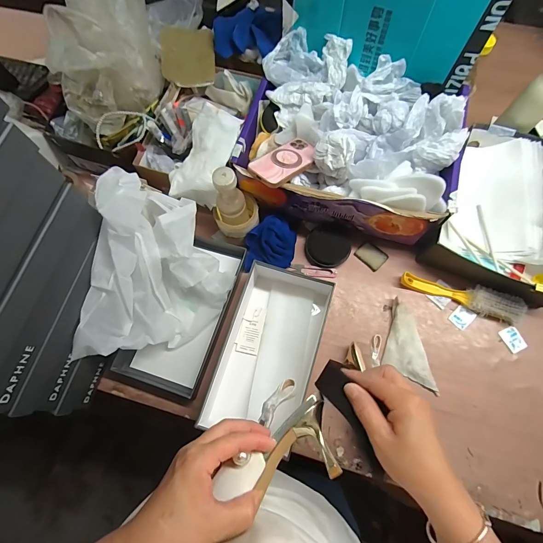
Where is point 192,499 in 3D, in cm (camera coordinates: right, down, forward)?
(-6.5, 18.5, 25.5)

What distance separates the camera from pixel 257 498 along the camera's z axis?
281 millimetres

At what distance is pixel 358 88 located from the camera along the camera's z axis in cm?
55.5

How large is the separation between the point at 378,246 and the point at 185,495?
22.09 inches

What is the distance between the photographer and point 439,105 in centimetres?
52.2

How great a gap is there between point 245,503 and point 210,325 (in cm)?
38.1

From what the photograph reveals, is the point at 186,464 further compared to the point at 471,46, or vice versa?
the point at 471,46

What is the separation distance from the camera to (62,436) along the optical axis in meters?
1.23

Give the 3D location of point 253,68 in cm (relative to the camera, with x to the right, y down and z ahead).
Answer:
(-4.4, -48.8, 75.5)

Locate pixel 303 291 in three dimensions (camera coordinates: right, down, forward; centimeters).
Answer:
(6.6, 4.1, 63.5)

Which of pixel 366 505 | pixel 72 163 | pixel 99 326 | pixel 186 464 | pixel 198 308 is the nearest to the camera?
pixel 186 464

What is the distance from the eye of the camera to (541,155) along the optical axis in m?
0.63

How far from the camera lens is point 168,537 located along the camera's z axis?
9.48 inches

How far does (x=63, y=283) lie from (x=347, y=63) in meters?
0.62

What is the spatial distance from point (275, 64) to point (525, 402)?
79.6cm

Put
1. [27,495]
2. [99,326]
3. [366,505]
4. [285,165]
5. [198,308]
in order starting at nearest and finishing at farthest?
[99,326], [285,165], [198,308], [366,505], [27,495]

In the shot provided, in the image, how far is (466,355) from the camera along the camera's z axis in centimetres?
59.9

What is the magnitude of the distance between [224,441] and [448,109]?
0.59 meters

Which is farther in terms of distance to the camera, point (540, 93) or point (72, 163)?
point (72, 163)

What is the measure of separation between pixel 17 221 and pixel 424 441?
0.48m

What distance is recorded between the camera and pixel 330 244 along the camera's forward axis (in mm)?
650

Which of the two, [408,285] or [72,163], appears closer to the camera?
[408,285]

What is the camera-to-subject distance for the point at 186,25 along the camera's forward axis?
0.73 meters
